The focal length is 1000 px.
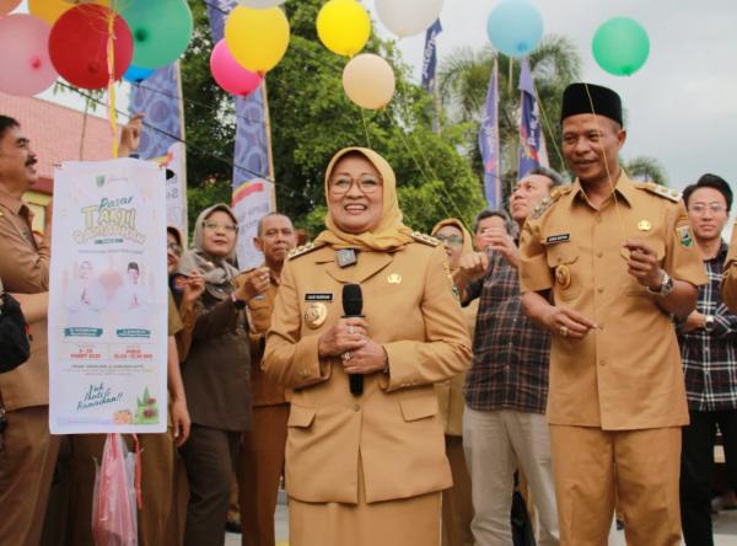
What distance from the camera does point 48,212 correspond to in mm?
5191

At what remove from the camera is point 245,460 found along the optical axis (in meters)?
6.79

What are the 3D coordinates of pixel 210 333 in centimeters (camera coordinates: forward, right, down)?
(621, -98, 38)

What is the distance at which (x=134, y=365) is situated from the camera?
175 inches

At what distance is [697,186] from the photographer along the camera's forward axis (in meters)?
6.35

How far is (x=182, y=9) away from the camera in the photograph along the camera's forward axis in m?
6.17

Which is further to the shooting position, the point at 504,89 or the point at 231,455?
the point at 504,89

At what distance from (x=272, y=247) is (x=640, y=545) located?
3.49m

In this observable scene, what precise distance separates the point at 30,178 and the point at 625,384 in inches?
125

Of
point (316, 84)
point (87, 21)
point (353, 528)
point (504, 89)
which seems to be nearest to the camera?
point (353, 528)

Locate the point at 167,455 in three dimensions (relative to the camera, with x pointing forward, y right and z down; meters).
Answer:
(6.01, -1.21, 1.10)

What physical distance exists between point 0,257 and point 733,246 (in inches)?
131

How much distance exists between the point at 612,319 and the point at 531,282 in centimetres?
50

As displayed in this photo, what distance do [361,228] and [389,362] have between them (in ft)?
2.22

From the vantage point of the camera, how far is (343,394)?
4.36 meters

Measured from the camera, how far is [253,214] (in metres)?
13.4

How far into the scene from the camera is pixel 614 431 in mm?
4387

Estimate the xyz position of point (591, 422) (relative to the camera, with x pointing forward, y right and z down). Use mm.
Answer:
(4426, 988, 661)

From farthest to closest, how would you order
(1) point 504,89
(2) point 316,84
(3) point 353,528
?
(1) point 504,89, (2) point 316,84, (3) point 353,528

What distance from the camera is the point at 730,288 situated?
14.1 feet

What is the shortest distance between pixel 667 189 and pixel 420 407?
1557mm

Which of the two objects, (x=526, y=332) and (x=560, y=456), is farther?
(x=526, y=332)
